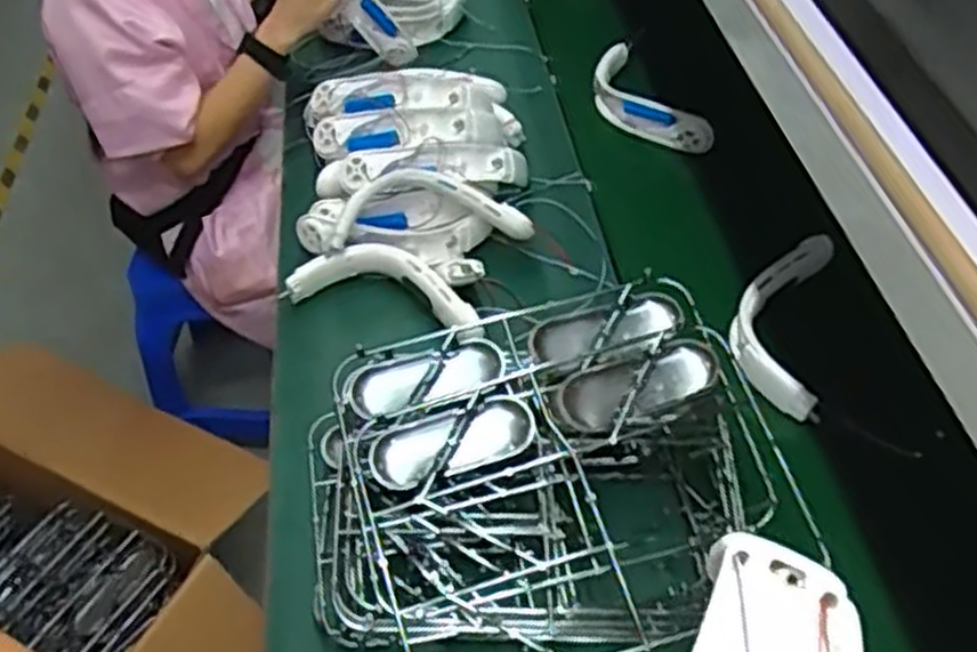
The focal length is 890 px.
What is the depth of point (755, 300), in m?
0.881
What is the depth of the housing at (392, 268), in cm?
96.3
